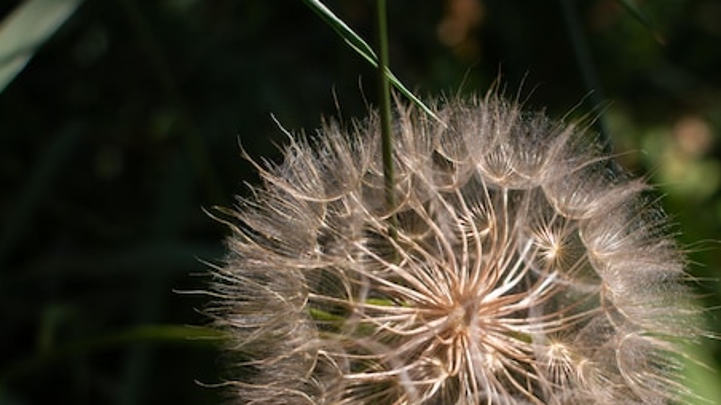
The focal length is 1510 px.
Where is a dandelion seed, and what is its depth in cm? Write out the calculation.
Position in the image: (453, 326)
Edges: (214, 306), (673, 349)
Size in the image = sqrt((673 - 214)^2 + (349 - 306)^2) = 461 px
Real size ≈ 7.8 cm
Distance = focal length * real size / size in the image = 1510 * 7.8 / 461 = 25.5 cm
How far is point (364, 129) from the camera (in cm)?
25.1
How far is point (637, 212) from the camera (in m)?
0.257
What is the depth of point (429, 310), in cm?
26.1
